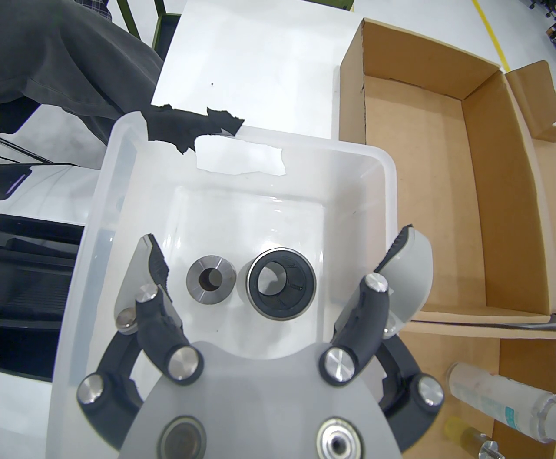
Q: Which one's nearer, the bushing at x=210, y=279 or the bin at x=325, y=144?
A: the bin
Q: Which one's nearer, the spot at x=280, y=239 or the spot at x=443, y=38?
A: the spot at x=280, y=239
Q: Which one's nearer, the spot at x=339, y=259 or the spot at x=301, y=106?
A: the spot at x=339, y=259
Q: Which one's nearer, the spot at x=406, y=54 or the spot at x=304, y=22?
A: the spot at x=406, y=54
